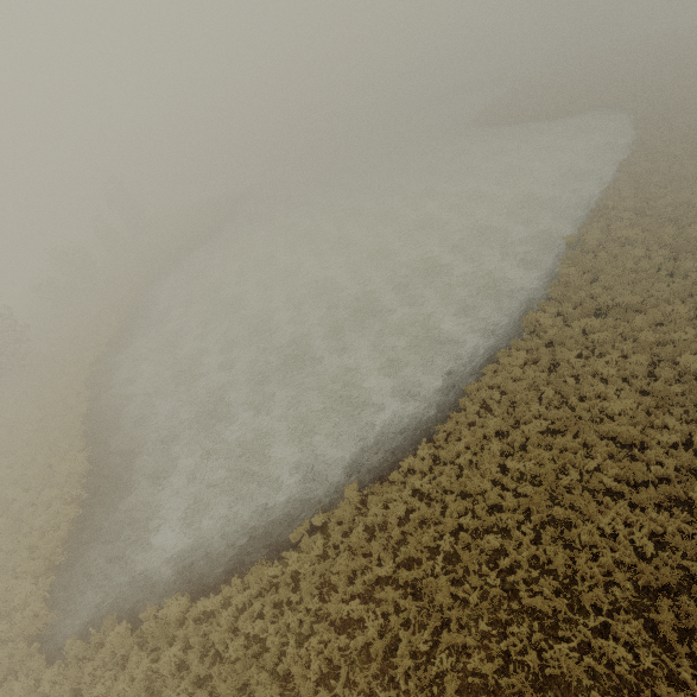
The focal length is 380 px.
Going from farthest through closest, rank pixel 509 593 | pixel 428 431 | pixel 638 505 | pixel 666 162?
pixel 666 162, pixel 428 431, pixel 638 505, pixel 509 593

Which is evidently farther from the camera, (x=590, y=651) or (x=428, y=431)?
(x=428, y=431)

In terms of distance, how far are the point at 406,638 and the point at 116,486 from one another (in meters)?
14.1

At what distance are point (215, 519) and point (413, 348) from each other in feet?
36.7

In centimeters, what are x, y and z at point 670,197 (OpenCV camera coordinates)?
(1746, -817, 2032)

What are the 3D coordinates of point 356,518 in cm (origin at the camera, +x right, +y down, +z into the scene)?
(27, 534, 1178)

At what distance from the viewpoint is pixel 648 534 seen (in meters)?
9.22

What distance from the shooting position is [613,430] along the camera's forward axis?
37.2 feet

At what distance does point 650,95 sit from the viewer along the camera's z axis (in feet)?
114

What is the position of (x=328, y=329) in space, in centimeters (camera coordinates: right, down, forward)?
(-114, -109, 2220)

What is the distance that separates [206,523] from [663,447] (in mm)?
15342

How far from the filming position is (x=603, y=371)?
13016 millimetres

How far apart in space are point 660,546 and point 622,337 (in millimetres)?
8216

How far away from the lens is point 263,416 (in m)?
17.9

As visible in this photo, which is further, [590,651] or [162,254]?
[162,254]

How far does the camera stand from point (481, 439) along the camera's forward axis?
1264cm

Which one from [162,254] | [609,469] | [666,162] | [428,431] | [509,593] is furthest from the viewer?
[162,254]

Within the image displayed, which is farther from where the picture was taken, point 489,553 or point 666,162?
point 666,162

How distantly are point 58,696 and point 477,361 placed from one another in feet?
56.8

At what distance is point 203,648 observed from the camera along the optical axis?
10.6 m

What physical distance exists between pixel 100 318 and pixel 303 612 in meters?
31.8
